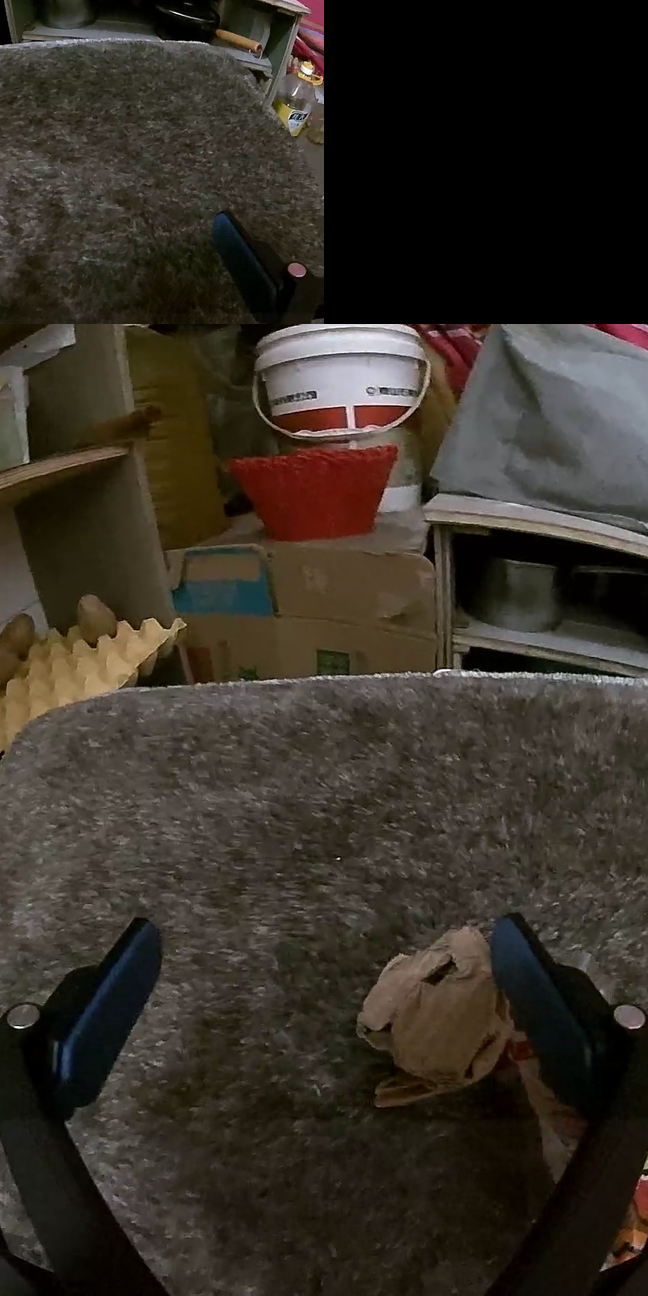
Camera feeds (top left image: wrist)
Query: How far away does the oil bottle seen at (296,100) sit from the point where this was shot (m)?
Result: roughly 0.895 meters
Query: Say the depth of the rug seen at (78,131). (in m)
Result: roughly 0.201 meters
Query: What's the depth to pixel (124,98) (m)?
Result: roughly 0.234 meters
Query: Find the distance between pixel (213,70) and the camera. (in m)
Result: roughly 0.281 meters
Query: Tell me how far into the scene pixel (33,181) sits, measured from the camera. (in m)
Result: roughly 0.165 meters
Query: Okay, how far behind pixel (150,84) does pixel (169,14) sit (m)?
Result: roughly 0.331 meters
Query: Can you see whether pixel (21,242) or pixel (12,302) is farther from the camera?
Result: pixel (21,242)
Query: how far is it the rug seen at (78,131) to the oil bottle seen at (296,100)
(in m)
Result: roughly 0.918 meters
